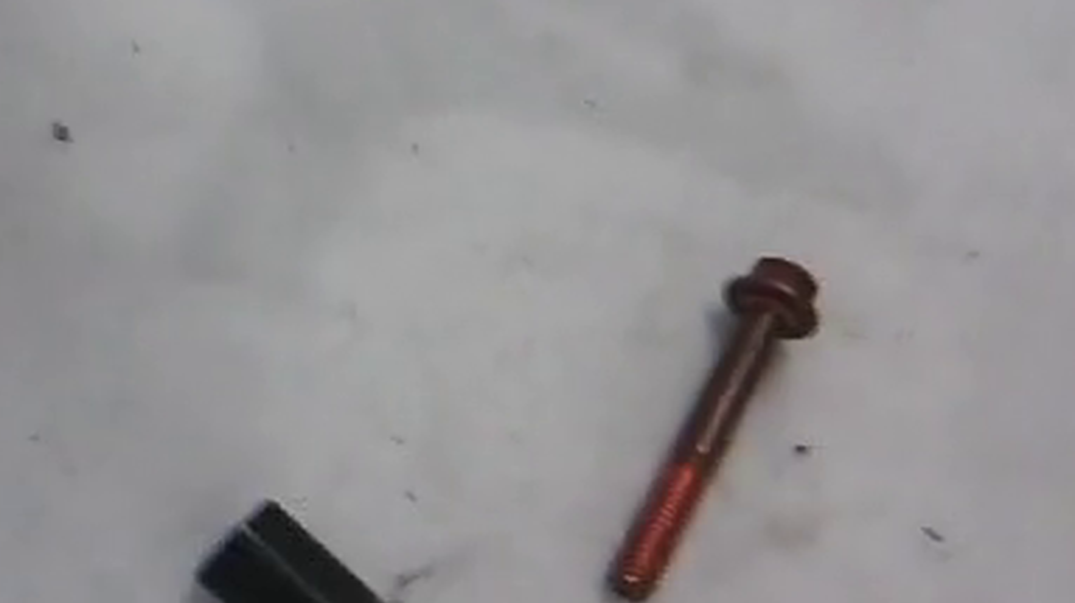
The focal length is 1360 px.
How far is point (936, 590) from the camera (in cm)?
27.0
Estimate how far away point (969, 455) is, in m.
0.281
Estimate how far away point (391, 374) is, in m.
0.246
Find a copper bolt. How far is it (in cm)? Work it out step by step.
Location: (773, 298)
Opposite edges: (615, 560), (797, 264)
Size in pixels = √((797 − 615)² + (560 − 264)²) = 347 px
Real size ≈ 6.8 cm
Depth = focal length × real size / size in pixels = 1360 × 6.8 / 347 = 26.7 cm
